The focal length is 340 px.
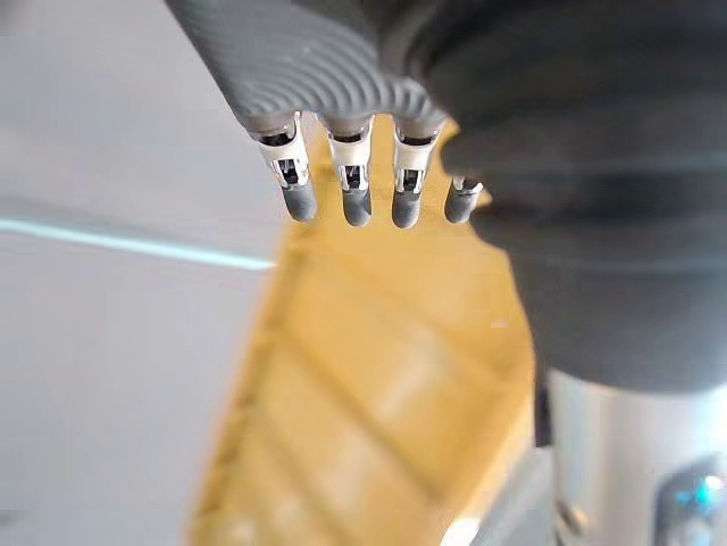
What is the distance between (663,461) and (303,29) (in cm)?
9.9

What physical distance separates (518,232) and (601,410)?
3.5 centimetres

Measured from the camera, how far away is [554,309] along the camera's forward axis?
63 millimetres

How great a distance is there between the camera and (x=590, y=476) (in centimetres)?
6.6

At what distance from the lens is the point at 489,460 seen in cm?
14.5

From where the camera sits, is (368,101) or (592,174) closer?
(592,174)

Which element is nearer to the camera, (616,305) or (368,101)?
(616,305)

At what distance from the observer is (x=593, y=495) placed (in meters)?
0.066

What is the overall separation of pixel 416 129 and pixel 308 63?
0.037m

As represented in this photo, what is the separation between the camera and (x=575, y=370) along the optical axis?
0.064 m

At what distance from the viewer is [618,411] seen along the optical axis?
0.060 m

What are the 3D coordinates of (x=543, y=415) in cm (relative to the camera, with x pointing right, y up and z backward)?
(3.6, -2.9, -7.4)

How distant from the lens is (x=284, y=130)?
107 mm

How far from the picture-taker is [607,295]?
56 mm

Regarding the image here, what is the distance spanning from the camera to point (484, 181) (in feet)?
0.211

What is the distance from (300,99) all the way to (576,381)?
8.7cm

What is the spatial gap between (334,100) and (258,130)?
3.8 centimetres

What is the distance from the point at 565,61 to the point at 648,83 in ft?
0.036

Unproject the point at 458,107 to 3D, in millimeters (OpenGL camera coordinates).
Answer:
(15, 32, -62)

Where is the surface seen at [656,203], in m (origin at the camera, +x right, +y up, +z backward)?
(0.039, 0.011, -0.048)
